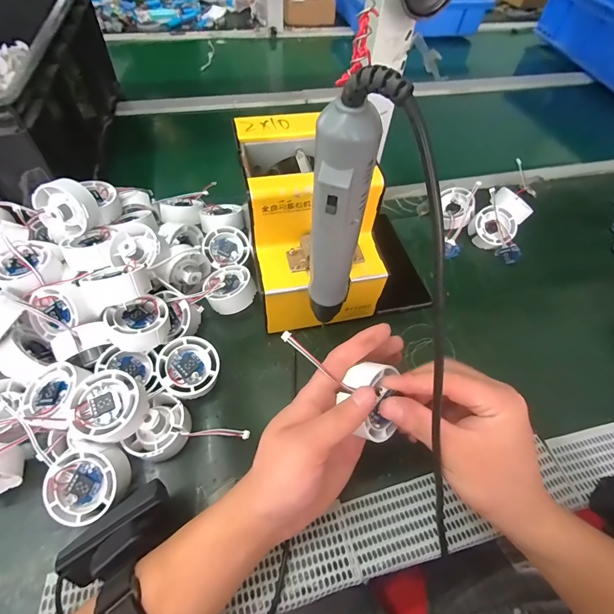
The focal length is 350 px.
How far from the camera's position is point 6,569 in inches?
10.18

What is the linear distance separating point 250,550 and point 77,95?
0.598 metres

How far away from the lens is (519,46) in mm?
986

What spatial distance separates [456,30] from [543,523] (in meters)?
1.129

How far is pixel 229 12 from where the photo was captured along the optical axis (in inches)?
37.99

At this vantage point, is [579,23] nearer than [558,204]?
No

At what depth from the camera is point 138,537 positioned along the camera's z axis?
0.750ft

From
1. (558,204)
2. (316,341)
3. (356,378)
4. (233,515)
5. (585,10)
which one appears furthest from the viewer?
(585,10)

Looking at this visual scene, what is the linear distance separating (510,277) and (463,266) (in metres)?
0.066

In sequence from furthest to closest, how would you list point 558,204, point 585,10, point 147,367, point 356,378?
point 585,10 → point 558,204 → point 147,367 → point 356,378

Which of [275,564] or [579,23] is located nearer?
[275,564]

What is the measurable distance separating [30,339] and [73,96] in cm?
35.1

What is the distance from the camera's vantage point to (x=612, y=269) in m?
0.479

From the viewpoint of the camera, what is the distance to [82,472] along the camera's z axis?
26.8cm

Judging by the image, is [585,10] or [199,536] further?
[585,10]

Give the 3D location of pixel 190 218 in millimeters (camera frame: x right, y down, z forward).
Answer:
(-148, -113, 443)

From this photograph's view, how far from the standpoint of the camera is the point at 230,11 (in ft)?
3.181

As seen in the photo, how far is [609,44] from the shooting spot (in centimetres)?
77.9

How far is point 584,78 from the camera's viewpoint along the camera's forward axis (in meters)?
0.813

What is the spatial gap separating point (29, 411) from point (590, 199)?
0.772m

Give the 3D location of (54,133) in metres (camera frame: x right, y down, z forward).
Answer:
(-0.331, -0.227, 0.457)

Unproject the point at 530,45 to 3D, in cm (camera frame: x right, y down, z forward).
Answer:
(61.7, -72.0, 96.1)

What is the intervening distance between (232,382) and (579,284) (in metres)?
0.464
